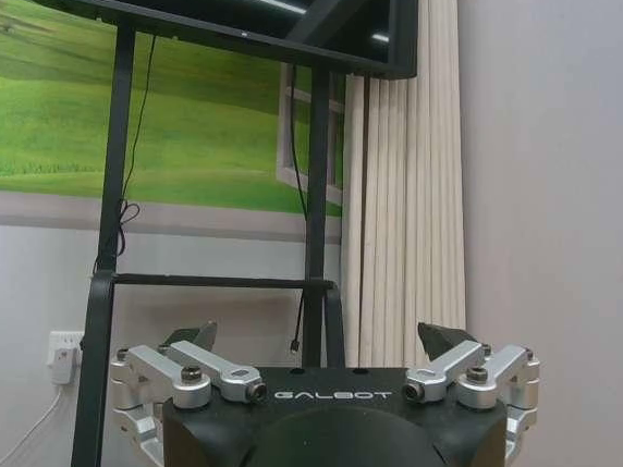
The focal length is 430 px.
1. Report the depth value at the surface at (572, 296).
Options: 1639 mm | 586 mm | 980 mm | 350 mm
980 mm
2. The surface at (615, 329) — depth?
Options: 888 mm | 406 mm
888 mm
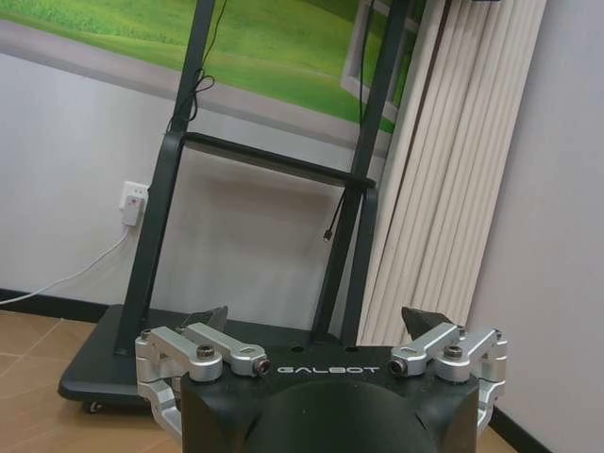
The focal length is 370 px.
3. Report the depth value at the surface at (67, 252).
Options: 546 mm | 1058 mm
1058 mm
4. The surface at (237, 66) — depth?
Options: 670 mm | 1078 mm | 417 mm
1078 mm
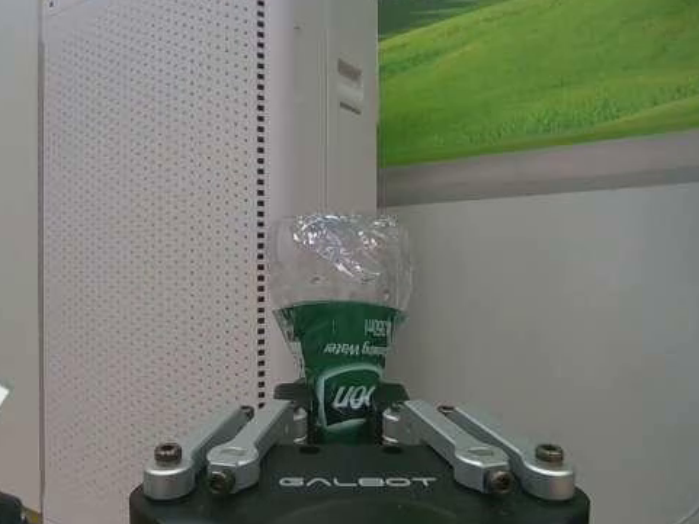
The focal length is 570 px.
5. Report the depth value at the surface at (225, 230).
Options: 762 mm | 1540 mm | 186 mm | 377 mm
762 mm
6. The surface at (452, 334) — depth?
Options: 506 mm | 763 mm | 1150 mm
1150 mm
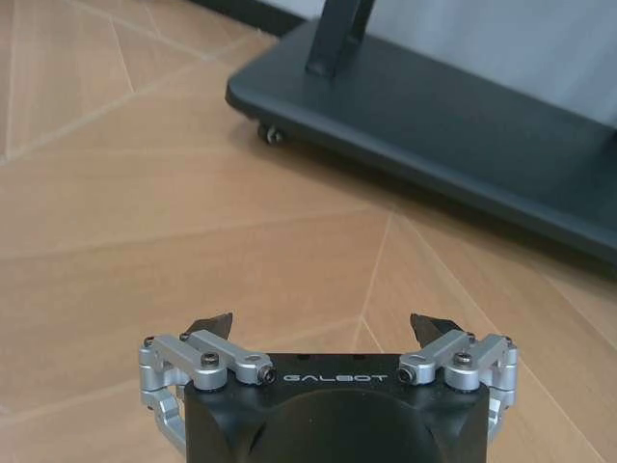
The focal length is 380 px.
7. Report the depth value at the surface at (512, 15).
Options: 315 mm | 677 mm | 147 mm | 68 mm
677 mm
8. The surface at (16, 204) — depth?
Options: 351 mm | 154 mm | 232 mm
351 mm
